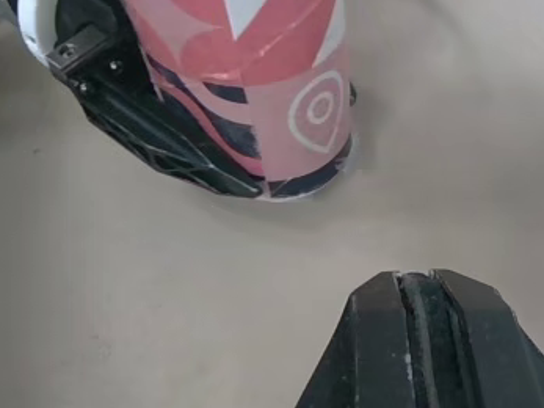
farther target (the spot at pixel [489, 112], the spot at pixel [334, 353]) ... the spot at pixel [489, 112]
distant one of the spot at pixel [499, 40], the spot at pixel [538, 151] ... the spot at pixel [499, 40]
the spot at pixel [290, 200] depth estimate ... 233 mm
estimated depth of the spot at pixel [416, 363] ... 67 mm
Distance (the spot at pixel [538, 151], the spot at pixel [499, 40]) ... 69 mm
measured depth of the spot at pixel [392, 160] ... 239 mm
